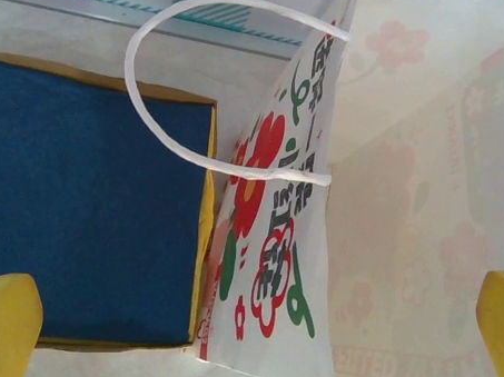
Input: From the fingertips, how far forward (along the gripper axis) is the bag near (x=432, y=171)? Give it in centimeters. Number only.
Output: 19.6
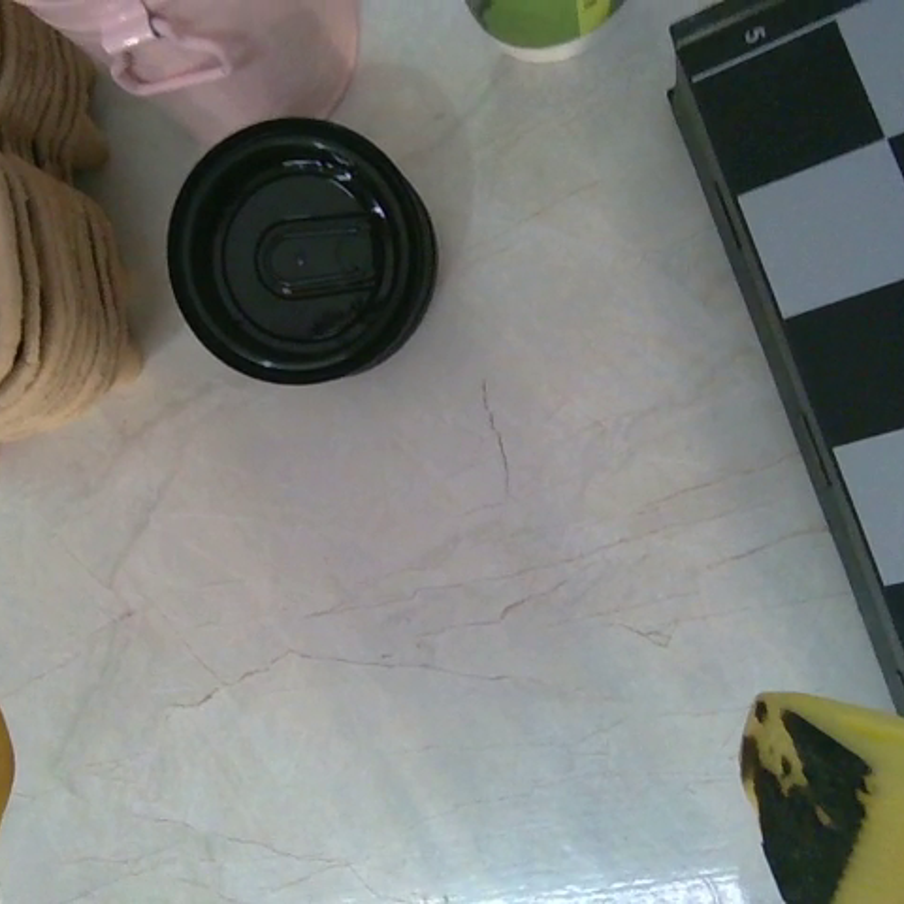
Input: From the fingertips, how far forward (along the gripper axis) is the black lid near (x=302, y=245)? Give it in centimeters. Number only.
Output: 21.4
